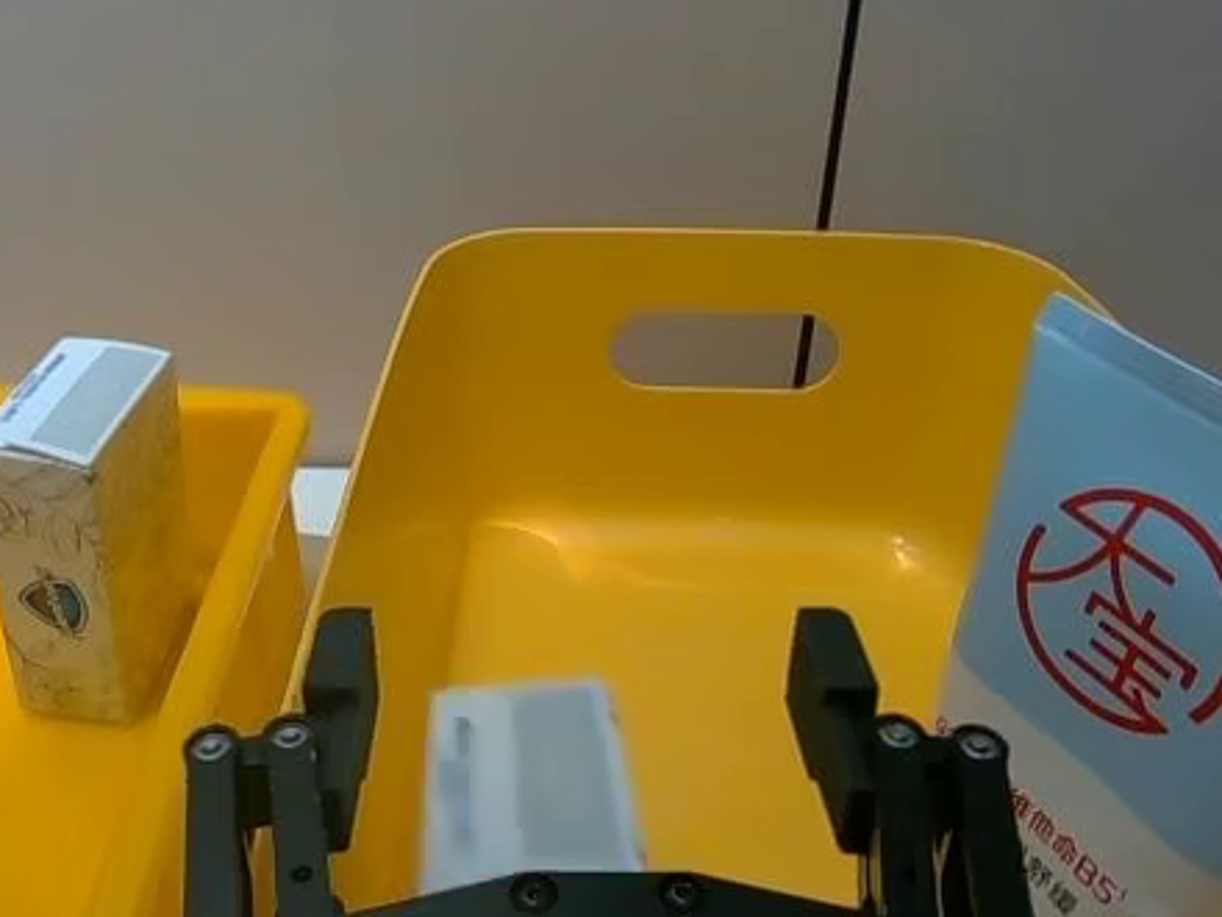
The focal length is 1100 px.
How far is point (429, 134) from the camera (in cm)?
38.4
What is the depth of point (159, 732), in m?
0.241
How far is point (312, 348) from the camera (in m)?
0.433
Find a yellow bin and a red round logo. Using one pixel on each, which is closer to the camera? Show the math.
Yellow bin: pixel (554, 518), depth ≈ 41.6 cm
Red round logo: pixel (1128, 593), depth ≈ 16.9 cm
Depths: 16.9 < 41.6
Closer: red round logo
